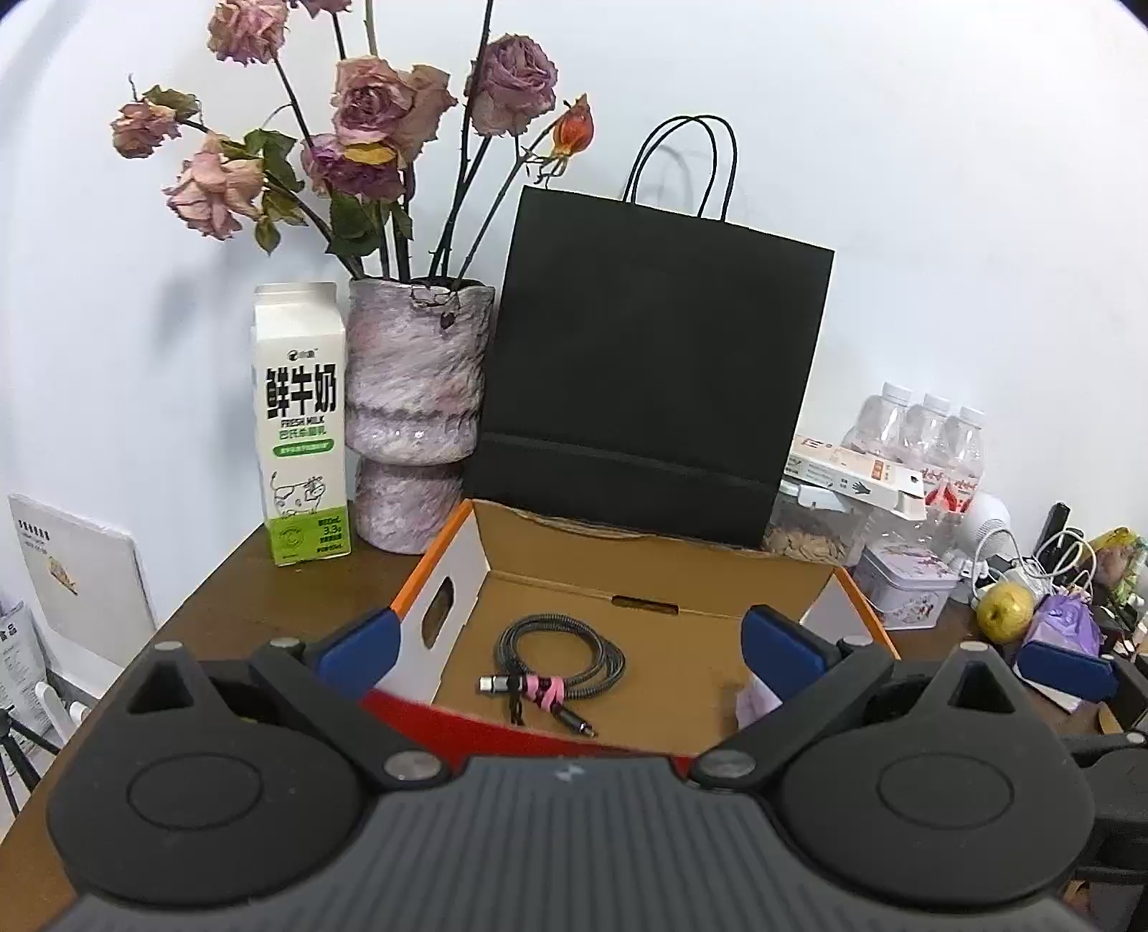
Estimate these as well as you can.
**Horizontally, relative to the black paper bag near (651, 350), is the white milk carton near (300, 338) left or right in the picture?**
left

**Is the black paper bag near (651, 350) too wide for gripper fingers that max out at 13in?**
no

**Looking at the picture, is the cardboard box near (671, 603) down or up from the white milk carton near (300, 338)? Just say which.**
down

